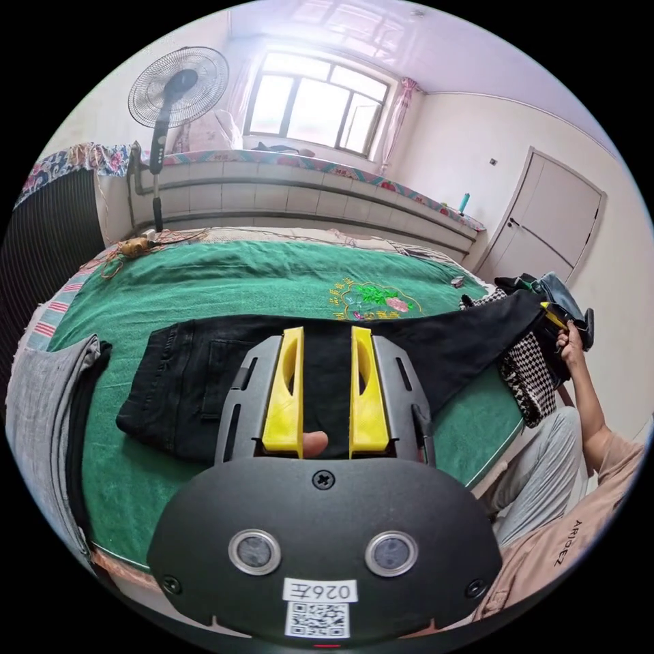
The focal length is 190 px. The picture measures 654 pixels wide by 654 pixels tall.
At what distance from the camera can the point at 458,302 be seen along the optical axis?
2.070 feet

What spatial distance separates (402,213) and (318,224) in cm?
78.3

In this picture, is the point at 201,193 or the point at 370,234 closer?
the point at 201,193

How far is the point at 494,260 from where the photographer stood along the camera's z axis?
1.74m

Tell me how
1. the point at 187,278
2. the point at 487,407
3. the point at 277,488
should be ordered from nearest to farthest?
the point at 277,488 < the point at 487,407 < the point at 187,278

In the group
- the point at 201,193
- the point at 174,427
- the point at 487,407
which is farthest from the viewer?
the point at 201,193

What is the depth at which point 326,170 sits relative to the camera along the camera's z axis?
1.09 meters

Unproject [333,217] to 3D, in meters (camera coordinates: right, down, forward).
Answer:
(0.051, -0.864, 1.386)

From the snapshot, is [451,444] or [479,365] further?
[479,365]

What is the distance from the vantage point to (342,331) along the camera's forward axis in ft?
1.20

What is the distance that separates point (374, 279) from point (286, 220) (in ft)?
3.43

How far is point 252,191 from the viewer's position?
1069 mm

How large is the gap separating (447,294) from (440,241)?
1.68 m

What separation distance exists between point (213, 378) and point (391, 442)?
25.0cm

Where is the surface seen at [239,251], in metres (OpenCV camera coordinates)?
(-0.255, -0.221, 0.505)

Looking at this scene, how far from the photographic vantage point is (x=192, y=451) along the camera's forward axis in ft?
0.54

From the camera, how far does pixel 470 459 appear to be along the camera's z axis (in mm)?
233

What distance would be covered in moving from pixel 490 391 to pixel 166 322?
74.0cm

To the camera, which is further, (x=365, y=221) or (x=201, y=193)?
(x=365, y=221)

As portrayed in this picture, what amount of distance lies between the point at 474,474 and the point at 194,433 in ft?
1.44

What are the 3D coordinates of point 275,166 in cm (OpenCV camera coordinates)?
(-34.0, -105.5, 98.4)

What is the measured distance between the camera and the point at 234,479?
0.04 metres

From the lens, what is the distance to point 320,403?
254mm
